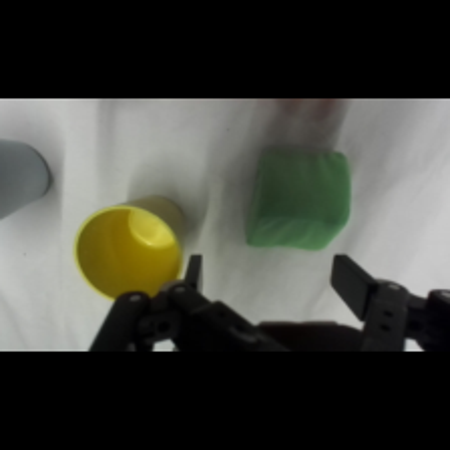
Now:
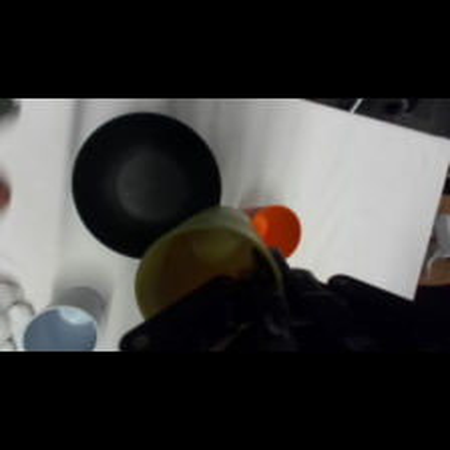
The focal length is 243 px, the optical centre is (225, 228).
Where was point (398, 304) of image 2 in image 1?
on the gripper
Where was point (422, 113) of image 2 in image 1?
out of view
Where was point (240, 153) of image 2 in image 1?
out of view
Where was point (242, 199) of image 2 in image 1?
out of view
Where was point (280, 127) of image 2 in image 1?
out of view
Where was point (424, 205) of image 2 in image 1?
out of view
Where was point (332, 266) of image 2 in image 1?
out of view
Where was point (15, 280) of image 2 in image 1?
out of view
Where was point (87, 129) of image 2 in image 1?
out of view
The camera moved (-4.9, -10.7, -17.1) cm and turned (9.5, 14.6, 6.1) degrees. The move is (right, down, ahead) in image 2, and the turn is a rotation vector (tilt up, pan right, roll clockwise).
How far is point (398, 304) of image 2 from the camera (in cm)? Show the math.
Same point in image 1: it moves with the camera, so can't triangulate
Depth: about 9.9 cm
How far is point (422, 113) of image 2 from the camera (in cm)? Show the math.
Same point in image 1: out of view, so can't triangulate
Depth: about 131.2 cm
